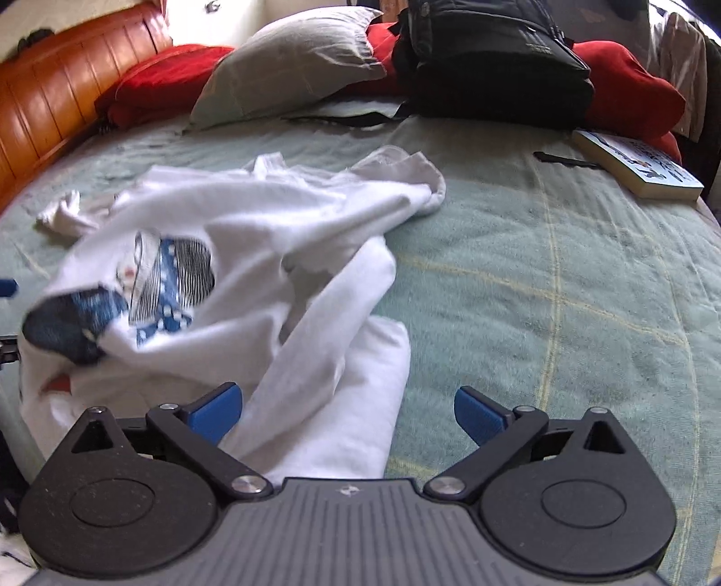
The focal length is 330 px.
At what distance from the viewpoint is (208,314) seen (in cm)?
17.5

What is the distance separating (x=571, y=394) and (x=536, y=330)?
0.05m

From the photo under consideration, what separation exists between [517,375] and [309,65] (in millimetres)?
634

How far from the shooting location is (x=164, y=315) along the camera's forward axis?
166 millimetres

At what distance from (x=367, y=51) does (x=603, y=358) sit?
0.67 m

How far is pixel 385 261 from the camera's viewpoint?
0.20 m

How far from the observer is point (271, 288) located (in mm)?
181

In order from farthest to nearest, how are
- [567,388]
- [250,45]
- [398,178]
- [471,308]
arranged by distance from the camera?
[250,45] > [398,178] > [471,308] > [567,388]

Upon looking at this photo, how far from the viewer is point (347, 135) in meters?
0.46

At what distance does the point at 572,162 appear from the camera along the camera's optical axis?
38.3cm

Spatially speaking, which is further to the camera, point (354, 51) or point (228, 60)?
point (228, 60)

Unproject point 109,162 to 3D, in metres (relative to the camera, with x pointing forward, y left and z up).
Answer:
(0.590, 0.565, 0.348)

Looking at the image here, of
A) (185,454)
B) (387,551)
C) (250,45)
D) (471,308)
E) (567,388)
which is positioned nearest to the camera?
(387,551)

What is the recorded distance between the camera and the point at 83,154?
2.526 ft

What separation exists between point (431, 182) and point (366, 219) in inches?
5.74

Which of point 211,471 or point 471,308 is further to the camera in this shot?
point 471,308

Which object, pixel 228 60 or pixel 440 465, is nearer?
pixel 440 465

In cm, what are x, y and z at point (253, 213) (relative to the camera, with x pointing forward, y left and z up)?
(22.0, 6.6, 6.7)

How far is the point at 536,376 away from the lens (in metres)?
0.19

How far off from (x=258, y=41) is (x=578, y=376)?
875mm

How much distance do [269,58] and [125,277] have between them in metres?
0.64

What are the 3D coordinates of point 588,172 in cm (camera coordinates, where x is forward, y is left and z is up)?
(36.4, -34.6, 19.8)

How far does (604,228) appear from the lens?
281mm
